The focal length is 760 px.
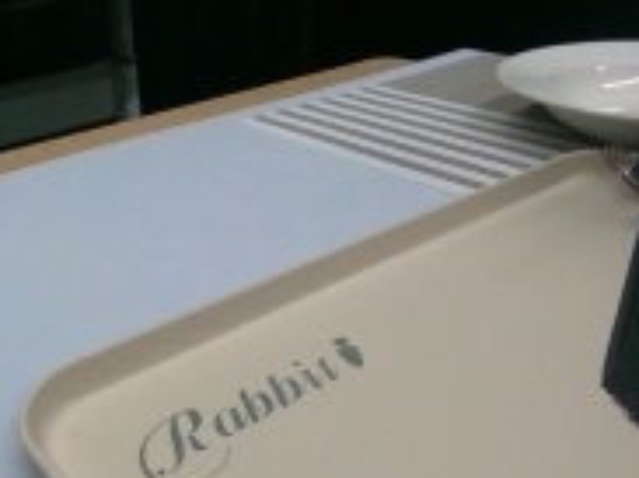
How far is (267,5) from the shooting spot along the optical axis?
2.08 m

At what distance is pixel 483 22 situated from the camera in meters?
1.22

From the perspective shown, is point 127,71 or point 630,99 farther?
point 127,71

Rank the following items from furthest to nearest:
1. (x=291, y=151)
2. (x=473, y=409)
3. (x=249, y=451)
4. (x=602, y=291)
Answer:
(x=291, y=151) → (x=602, y=291) → (x=473, y=409) → (x=249, y=451)

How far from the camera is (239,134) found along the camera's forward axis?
546 mm

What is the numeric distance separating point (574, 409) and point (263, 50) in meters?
1.95

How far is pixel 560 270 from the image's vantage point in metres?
0.36

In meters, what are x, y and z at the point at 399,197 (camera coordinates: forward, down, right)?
(0.448, -0.023, 0.043)

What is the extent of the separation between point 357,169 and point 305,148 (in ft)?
0.17

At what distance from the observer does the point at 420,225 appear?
0.39 metres

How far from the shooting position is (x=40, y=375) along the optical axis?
0.29 meters

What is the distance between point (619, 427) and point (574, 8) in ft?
2.88

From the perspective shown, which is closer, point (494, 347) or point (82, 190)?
point (494, 347)

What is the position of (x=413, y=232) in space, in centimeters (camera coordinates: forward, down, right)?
(38.3, -0.3, 4.4)

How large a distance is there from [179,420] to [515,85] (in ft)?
1.17

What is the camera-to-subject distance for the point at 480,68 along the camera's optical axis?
2.323 ft

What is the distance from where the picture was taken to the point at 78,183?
0.47 meters

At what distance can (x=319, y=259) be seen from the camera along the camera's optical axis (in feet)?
1.13

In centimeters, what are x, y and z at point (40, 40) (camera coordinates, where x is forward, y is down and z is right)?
(172.9, -47.4, -66.1)

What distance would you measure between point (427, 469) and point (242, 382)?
7.4 cm

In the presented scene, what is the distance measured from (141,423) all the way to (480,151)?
32.5 centimetres

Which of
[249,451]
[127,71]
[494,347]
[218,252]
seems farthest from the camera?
[127,71]

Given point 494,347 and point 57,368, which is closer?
point 57,368
